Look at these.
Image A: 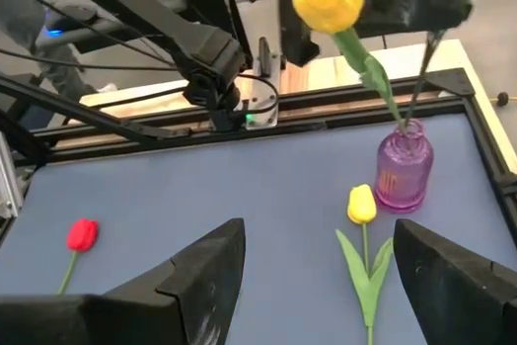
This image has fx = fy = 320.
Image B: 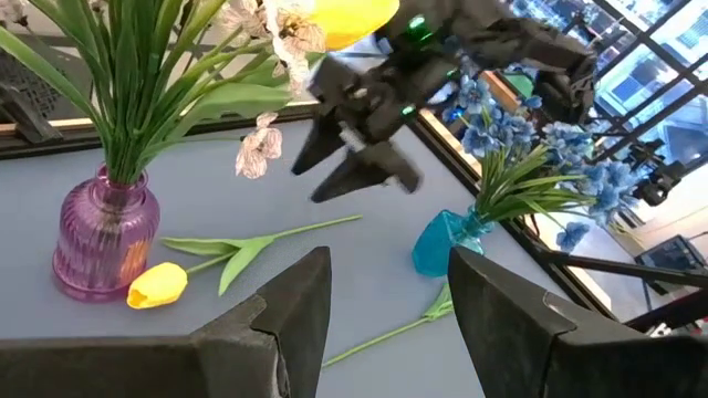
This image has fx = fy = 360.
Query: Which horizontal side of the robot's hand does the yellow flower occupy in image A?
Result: right
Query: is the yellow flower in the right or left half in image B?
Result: left
